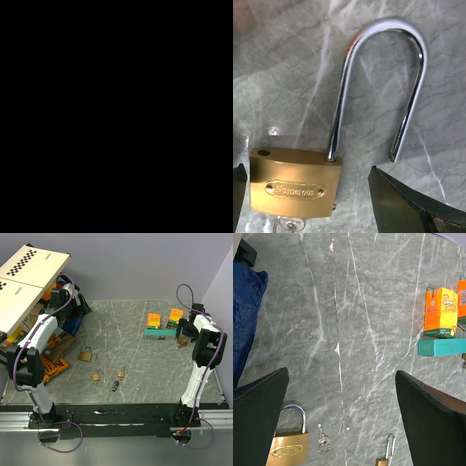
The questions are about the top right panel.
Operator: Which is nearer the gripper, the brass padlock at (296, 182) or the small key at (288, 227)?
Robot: The brass padlock.
